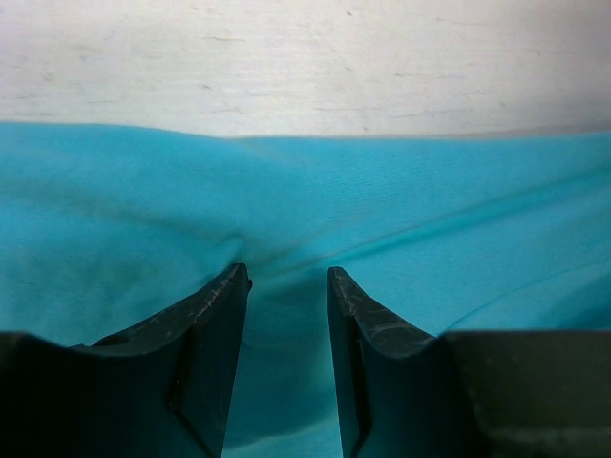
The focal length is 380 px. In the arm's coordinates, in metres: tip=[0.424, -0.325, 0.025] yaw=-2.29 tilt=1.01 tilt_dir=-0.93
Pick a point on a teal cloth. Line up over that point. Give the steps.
Teal cloth: pixel (465, 233)
Spot straight below the gripper: (279, 274)
Error right in the image ≈ 0.091 m
Error up in the image ≈ 0.020 m
Image right, in the arm's axes = (cos(yaw), sin(yaw)) = (cos(-2.29), sin(-2.29)) = (-0.659, -0.752)
Image up, in the arm's axes = (-sin(yaw), cos(yaw)) = (0.752, -0.659)
Move = error right × image right + error up × image up = 0.091 × (-0.659, -0.752) + 0.020 × (0.752, -0.659) = (-0.045, -0.082) m
New position = tip + move = (0.424, -0.325) + (-0.045, -0.082) = (0.379, -0.407) m
Length of the move = √((-0.045)² + (-0.082)²) = 0.094 m
Lined up before the move (within 0.02 m)? 0.094 ≥ 0.02, so no
